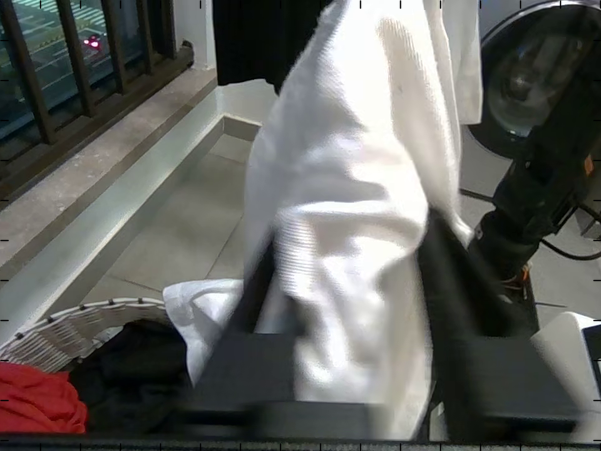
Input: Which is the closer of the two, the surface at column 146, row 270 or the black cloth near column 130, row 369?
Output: the black cloth near column 130, row 369
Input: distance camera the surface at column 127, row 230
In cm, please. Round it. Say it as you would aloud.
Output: one hundred thirteen centimetres
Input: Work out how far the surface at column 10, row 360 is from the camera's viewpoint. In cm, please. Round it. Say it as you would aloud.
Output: fifty-eight centimetres
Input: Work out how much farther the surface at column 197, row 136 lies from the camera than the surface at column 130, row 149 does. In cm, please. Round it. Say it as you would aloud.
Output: thirty-eight centimetres
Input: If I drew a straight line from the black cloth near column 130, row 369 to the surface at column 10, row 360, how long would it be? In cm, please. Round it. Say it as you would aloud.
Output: sixteen centimetres
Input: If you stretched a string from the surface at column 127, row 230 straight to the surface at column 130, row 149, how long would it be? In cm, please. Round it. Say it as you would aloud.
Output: twenty-four centimetres
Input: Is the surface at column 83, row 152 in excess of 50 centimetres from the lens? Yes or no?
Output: yes
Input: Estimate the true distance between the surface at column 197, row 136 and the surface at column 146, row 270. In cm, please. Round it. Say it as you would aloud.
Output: fifty-one centimetres
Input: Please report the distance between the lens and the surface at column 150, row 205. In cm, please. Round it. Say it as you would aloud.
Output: one hundred twenty-one centimetres
